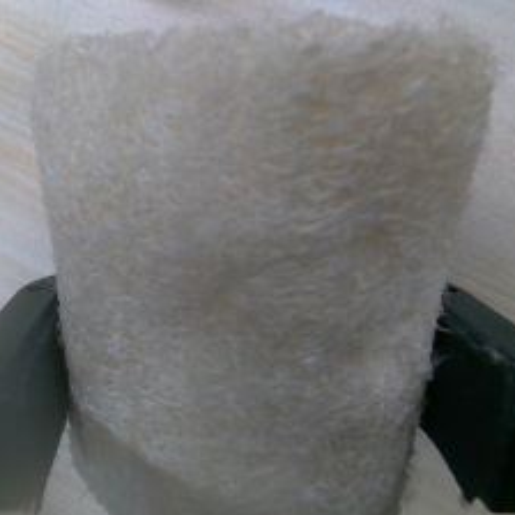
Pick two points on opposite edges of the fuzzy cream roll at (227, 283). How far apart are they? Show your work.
Actual span ≈ 5.2 cm
Edges: (58, 283), (442, 283)
Span in pixels = 442 − 58 = 384 px
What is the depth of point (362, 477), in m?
0.071
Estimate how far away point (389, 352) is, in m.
0.065
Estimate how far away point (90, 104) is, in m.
0.057
